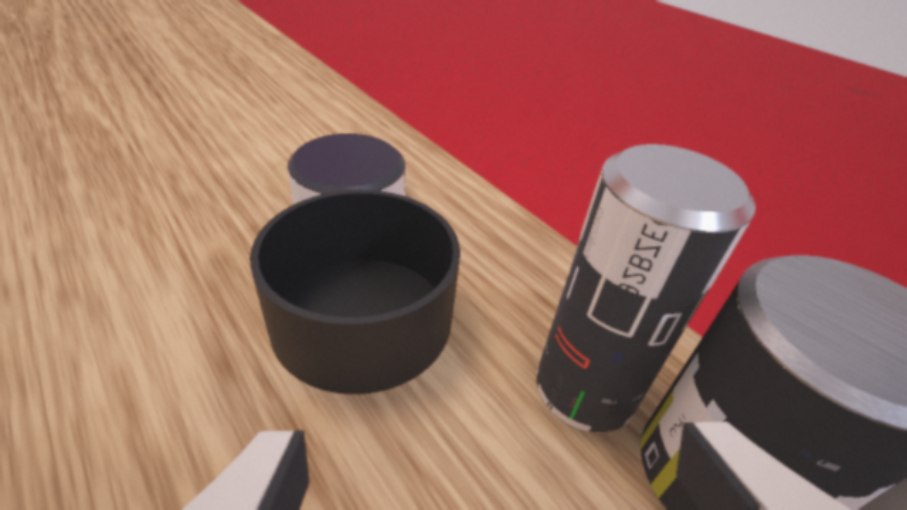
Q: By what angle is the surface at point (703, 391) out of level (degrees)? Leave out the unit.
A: 90
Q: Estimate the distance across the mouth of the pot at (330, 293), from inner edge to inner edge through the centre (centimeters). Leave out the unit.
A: 10
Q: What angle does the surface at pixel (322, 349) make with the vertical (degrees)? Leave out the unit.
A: 0
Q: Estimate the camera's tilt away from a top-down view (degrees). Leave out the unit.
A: 49
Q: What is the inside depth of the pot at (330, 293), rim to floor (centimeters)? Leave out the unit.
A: 5
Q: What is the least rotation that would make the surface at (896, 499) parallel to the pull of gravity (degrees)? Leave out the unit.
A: 0
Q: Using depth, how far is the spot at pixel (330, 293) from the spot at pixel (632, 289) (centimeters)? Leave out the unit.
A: 18
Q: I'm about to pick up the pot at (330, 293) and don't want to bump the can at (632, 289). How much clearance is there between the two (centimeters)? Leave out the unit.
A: 5
